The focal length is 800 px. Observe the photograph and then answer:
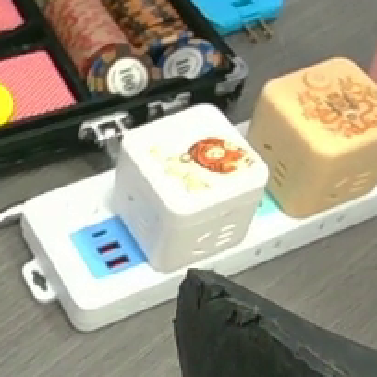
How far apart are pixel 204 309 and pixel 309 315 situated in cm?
33.6

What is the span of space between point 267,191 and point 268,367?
362mm

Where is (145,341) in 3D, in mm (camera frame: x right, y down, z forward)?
(-24, 82, 439)

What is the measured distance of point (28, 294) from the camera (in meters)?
0.44

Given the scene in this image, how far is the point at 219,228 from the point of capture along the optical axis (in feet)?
1.37

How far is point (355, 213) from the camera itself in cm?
49.4

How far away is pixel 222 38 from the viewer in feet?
1.99

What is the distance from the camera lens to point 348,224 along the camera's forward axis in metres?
0.50

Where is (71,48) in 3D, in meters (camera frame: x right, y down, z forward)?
(-0.077, -0.092, 0.530)

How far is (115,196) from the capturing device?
43.7cm

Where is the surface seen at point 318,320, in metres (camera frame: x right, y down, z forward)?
(0.066, 0.071, 0.466)

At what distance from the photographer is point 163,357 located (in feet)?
1.43

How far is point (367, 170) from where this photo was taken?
1.502ft

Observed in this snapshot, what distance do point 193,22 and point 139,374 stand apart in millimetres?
256

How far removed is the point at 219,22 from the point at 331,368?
51.2 centimetres

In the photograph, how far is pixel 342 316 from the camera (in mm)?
469
